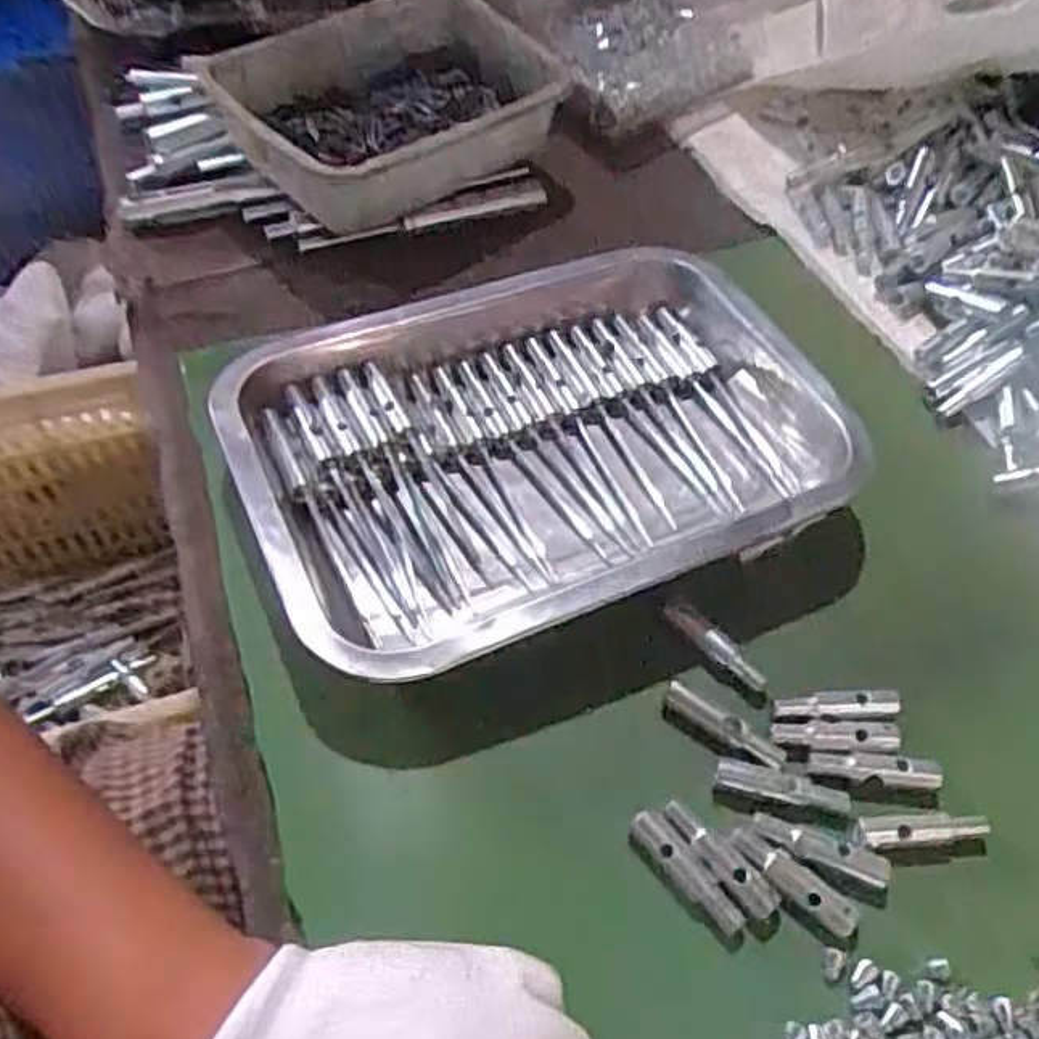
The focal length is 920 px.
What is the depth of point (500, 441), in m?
0.39
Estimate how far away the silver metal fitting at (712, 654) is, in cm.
37.8
